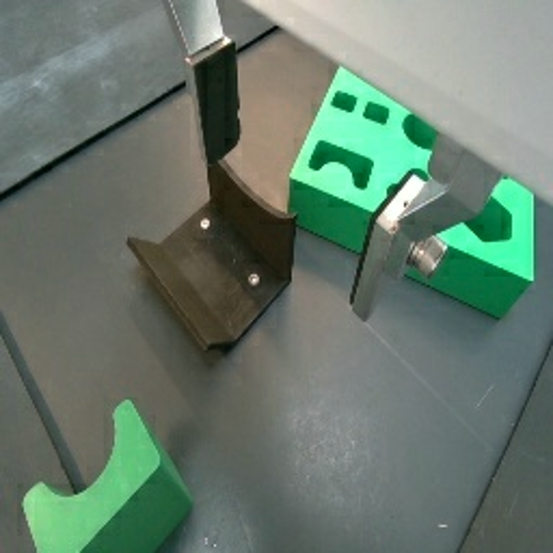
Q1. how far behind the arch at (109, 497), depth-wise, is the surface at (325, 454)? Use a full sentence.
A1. The depth of the surface at (325, 454) minus the depth of the arch at (109, 497) comes out to 10.6cm.

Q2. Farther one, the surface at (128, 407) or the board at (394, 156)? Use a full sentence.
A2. Between the surface at (128, 407) and the board at (394, 156), the greater distance from the camera belongs to the board at (394, 156).

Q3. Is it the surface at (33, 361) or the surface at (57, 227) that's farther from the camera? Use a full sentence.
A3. Checking the surface at (33, 361) against the surface at (57, 227), the farther from the camera turns out to be the surface at (57, 227).

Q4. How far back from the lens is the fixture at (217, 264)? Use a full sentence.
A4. From the lens, the fixture at (217, 264) is about 34.2cm away.

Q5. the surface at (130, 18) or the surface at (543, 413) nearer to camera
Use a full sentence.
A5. Depth-wise, of the surface at (130, 18) and the surface at (543, 413), the nearer is the surface at (543, 413).

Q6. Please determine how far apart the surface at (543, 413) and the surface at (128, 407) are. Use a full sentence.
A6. A straight line from the surface at (543, 413) to the surface at (128, 407) would be 31.1cm long.

